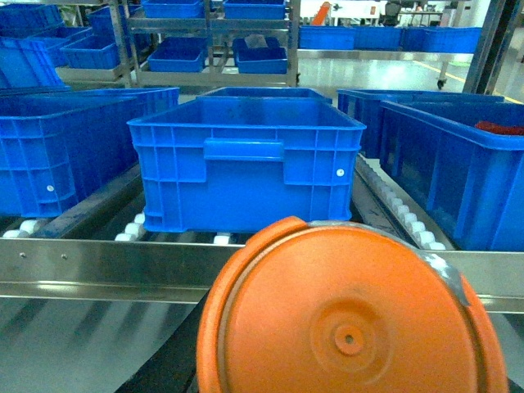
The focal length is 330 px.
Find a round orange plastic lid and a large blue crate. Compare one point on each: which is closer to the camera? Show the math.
Round orange plastic lid: pixel (337, 309), depth ~ 7.1 cm
Large blue crate: pixel (232, 164), depth ~ 44.6 cm
Depths: 7.1 < 44.6
Closer to the camera: round orange plastic lid
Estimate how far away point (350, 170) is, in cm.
45.4
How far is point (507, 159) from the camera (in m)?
0.403
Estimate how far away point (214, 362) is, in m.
0.067
